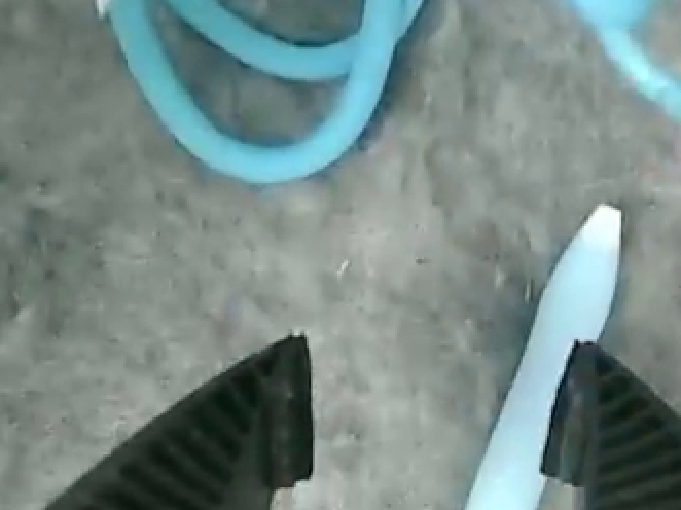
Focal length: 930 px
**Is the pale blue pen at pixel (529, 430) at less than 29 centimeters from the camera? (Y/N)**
Y

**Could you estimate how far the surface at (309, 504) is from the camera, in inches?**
The depth is 6.6 inches.

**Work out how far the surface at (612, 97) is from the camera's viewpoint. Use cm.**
It's roughly 15.1 centimeters from the lens.

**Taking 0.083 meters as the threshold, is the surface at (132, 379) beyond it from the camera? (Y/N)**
Y

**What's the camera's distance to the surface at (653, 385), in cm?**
16.0 centimeters from the camera.

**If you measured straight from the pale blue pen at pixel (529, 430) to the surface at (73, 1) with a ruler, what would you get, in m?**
That's roughly 0.103 meters.

